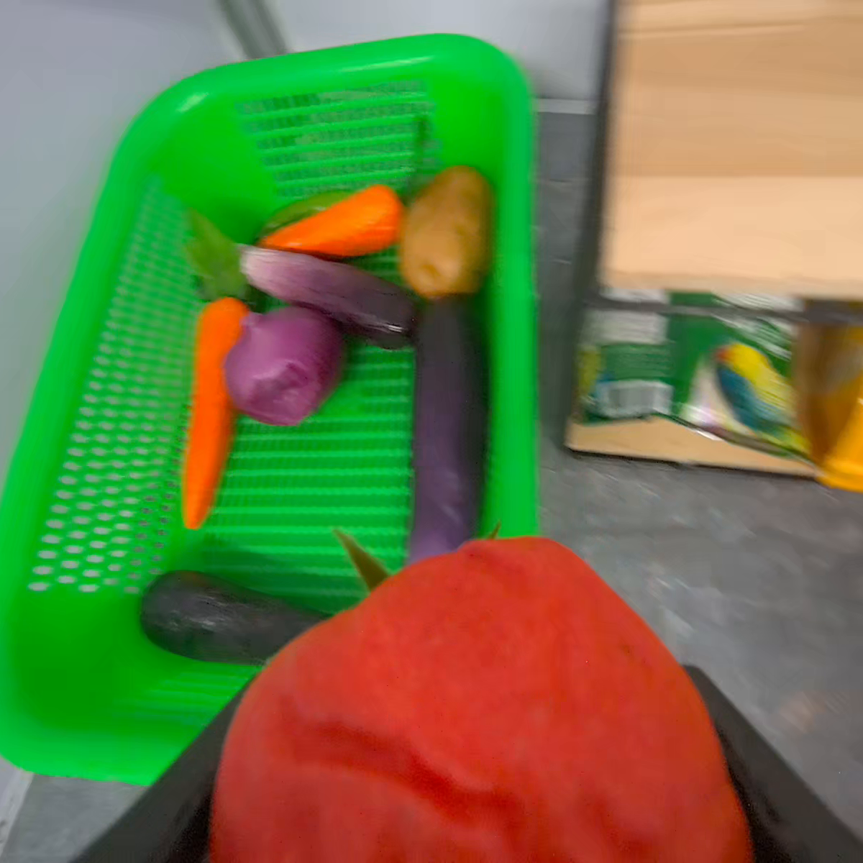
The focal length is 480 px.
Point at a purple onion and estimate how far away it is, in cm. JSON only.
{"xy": [282, 367], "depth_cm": 27.9}
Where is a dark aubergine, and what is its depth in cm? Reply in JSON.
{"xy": [206, 618], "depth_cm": 26.5}
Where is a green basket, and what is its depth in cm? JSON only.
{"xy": [258, 133], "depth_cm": 33.7}
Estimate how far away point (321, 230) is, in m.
0.34
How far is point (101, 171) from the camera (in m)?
0.32
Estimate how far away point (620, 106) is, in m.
0.17
